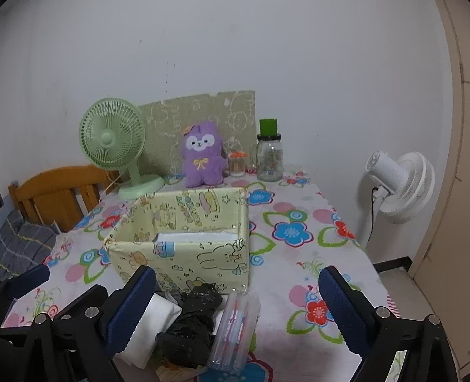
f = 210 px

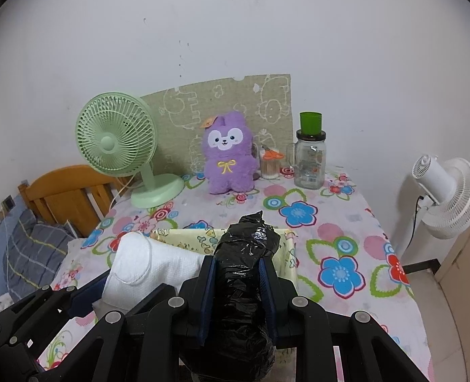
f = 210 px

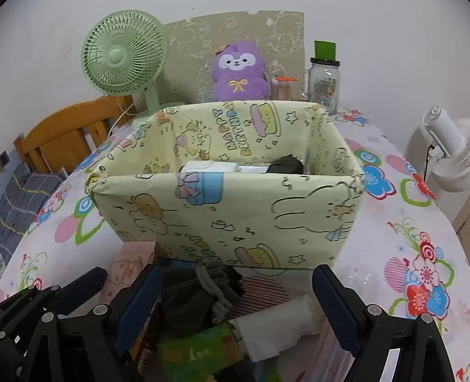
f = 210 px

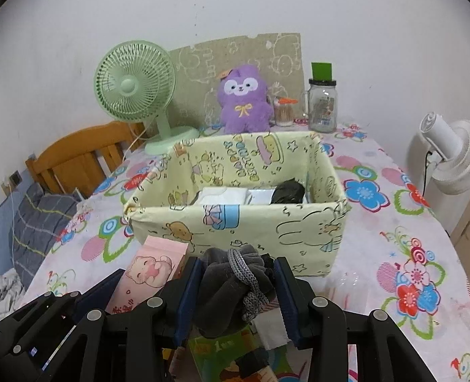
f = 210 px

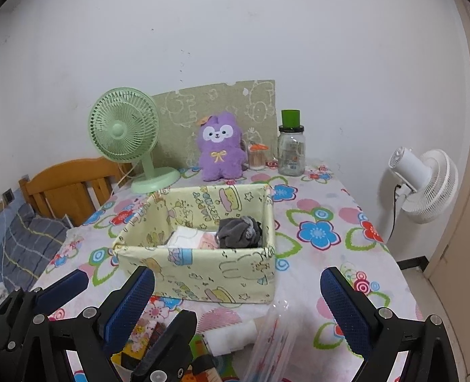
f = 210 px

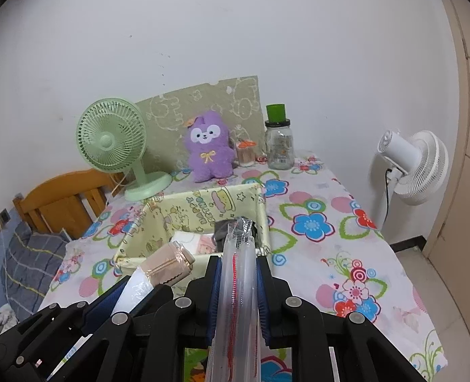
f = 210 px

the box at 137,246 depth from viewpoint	27.1 cm
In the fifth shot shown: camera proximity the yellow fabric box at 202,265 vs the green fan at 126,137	The yellow fabric box
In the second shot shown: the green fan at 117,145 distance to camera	39.4 cm
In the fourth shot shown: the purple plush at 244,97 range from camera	49.5 cm
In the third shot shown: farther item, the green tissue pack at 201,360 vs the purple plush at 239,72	The purple plush
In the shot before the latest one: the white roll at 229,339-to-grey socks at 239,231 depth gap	8.0 cm
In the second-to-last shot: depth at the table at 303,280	26.0 cm
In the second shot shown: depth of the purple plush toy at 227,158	50.4 cm
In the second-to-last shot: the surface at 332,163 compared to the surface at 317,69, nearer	The surface at 317,69
